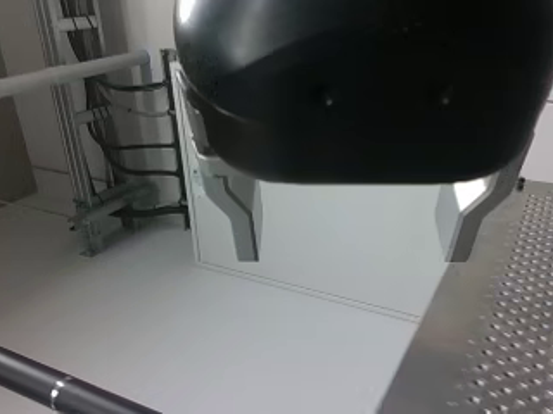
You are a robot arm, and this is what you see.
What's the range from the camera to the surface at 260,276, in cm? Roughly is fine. 176 cm.
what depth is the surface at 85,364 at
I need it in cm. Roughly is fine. 146 cm.
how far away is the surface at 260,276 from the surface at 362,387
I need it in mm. 572 mm.
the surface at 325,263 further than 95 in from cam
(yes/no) No.
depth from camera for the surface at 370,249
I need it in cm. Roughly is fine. 151 cm.
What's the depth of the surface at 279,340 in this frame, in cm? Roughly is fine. 149 cm.
